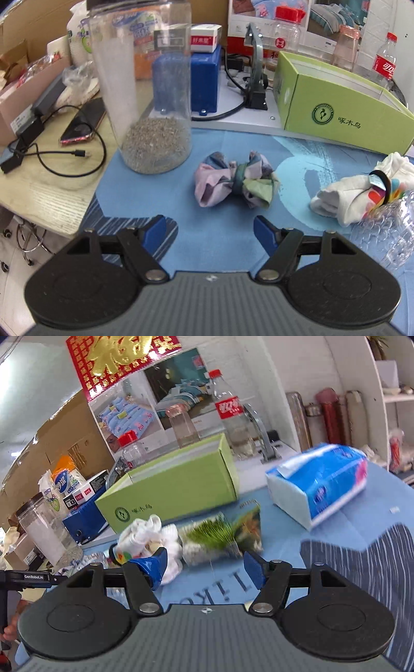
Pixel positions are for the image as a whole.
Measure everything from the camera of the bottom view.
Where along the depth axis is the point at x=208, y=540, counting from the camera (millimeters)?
Around 234 mm.
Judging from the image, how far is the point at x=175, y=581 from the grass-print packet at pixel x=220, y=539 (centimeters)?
Around 8.4 cm.
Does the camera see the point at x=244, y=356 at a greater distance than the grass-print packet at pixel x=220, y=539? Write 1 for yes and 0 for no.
1
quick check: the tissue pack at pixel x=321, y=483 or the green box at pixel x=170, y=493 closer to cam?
The tissue pack.
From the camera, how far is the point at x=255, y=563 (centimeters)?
Around 10.5 cm.
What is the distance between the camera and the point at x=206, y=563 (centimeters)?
Around 24.4 cm.
